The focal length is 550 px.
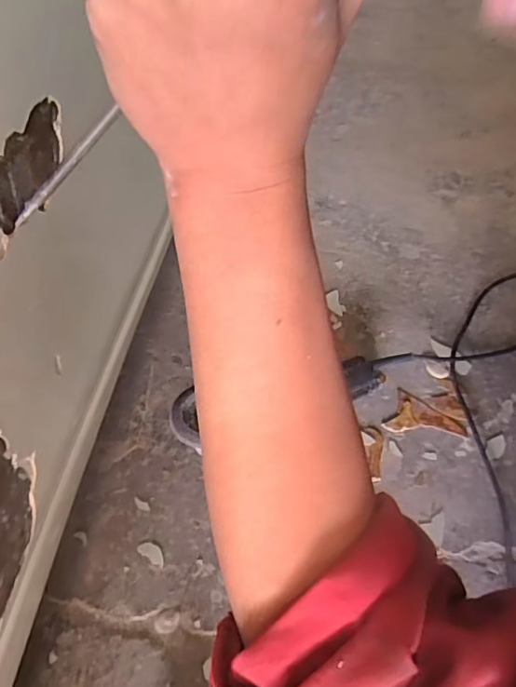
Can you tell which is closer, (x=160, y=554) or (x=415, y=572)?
(x=415, y=572)

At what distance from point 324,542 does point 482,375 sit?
0.655 metres

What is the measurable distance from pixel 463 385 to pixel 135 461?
0.473 metres

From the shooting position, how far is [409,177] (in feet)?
3.443

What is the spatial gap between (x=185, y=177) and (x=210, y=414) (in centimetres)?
9.3

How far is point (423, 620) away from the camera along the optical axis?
7.67 inches

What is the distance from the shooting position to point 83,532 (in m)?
0.686

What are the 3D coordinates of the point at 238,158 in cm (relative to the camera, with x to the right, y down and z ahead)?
(-0.7, -6.7, 19.9)

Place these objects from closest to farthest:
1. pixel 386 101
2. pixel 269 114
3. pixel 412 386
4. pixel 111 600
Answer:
pixel 269 114
pixel 111 600
pixel 412 386
pixel 386 101

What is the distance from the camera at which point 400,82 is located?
1.250 meters

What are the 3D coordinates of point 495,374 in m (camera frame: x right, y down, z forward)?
(0.345, 0.045, 0.793)

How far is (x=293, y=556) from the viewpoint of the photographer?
208 mm

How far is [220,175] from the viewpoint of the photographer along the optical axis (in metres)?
0.203

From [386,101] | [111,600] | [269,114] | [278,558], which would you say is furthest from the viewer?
[386,101]

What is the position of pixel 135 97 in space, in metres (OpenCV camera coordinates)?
(-0.043, -0.086, 0.191)

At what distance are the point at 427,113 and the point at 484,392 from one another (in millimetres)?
691

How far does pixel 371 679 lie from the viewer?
181 mm

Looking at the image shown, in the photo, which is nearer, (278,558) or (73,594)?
(278,558)

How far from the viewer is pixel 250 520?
0.211 m

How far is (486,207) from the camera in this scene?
99.6 cm

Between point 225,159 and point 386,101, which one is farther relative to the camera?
point 386,101

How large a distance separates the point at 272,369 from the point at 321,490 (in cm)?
5.2

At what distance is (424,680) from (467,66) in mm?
1403
